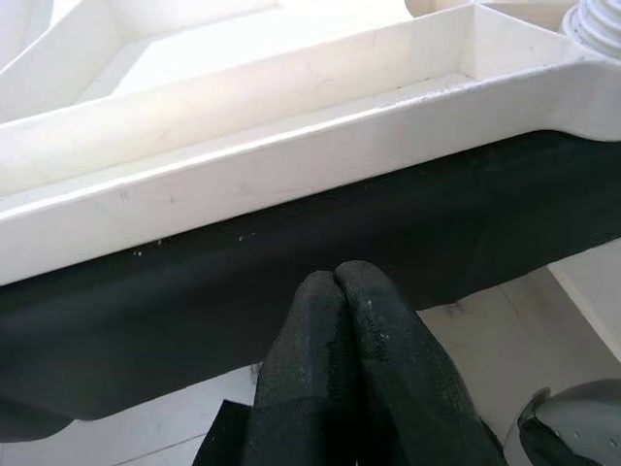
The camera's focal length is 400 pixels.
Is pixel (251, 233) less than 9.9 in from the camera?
Yes

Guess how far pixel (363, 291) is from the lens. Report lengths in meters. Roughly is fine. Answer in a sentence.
Pixel (363, 291) has a depth from the camera of 0.08 m.

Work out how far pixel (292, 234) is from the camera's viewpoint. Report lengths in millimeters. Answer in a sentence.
The distance from the camera to pixel (292, 234) is 164 mm.

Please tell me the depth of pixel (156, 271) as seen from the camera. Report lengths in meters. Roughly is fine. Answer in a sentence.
Pixel (156, 271) sits 0.16 m from the camera.

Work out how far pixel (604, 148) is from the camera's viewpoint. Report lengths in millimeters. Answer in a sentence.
Measured from the camera, pixel (604, 148) is 179 mm away.

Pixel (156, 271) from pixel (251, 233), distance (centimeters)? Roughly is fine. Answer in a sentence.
The distance of pixel (156, 271) from pixel (251, 233) is about 4 cm.

